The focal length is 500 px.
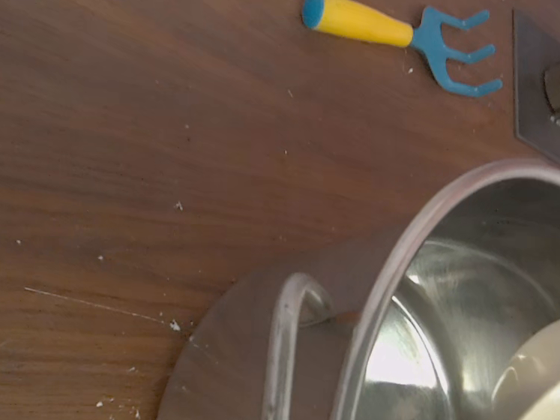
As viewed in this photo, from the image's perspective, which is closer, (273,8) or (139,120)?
(139,120)

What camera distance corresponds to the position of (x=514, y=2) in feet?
1.922

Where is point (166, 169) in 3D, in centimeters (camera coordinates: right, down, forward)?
(-7.0, -2.2, 31.9)

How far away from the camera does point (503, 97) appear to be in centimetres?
53.2

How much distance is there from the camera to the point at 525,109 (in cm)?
54.2

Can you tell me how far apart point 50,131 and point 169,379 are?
14.5 cm

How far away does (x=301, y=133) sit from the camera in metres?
0.379

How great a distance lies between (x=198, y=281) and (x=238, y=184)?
2.69 inches

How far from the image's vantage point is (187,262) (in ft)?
1.024

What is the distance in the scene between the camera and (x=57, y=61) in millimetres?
301

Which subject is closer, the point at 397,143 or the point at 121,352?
the point at 121,352

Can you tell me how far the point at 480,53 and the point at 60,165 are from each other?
40.8 cm

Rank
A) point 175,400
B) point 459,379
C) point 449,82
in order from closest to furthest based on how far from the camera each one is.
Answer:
point 175,400, point 459,379, point 449,82

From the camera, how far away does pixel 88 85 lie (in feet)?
1.007

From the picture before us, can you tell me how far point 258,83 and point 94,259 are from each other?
0.535 feet

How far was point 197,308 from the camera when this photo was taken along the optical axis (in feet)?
1.013

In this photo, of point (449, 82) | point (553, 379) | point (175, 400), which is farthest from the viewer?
point (449, 82)

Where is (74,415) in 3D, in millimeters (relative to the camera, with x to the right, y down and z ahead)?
(-107, 101, 261)

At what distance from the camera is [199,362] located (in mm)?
260

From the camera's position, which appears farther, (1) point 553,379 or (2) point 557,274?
(2) point 557,274

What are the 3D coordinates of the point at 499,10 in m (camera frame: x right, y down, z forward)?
(0.243, -0.203, 0.564)

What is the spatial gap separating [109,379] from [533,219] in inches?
9.52

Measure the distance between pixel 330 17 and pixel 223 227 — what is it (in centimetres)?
17.5
